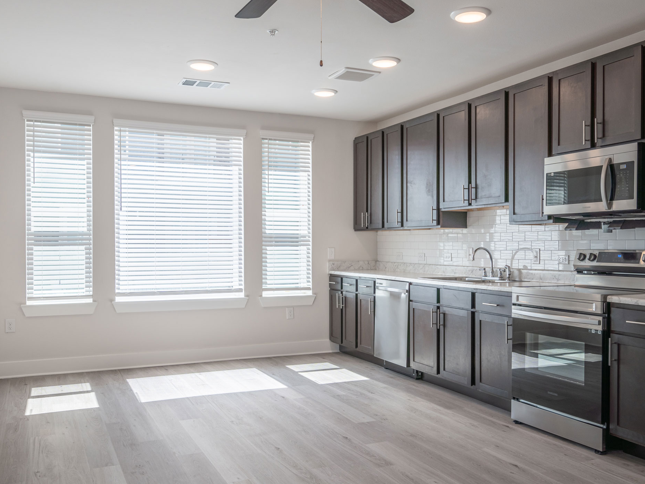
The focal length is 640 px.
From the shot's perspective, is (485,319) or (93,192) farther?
(93,192)

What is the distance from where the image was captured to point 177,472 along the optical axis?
3.35 m

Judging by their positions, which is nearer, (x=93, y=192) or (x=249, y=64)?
(x=249, y=64)

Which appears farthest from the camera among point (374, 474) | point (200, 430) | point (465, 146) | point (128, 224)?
point (128, 224)

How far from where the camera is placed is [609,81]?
12.2 feet

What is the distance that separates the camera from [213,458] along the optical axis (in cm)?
356

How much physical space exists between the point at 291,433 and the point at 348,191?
11.5ft

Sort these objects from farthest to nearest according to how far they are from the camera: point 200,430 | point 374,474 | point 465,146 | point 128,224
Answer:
point 128,224 → point 465,146 → point 200,430 → point 374,474

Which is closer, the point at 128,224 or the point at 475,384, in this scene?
the point at 475,384

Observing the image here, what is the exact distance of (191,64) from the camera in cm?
471

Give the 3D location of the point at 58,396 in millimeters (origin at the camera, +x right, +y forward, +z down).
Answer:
(-1963, 4935, 1152)

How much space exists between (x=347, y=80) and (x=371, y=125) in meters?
1.95

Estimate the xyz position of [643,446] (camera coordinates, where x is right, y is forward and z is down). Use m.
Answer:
(1.71, 3.38, 1.09)

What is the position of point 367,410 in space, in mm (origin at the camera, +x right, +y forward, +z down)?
(310, 4444, 1156)

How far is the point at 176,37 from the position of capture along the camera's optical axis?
13.5 ft

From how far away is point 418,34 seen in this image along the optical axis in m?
3.96

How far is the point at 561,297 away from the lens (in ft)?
12.1

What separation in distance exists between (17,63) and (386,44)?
2.76 meters

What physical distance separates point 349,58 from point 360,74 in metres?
0.39

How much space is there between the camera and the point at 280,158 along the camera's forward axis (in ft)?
21.8

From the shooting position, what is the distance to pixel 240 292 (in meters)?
6.48

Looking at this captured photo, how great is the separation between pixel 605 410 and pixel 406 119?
3677mm

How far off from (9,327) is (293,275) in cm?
264
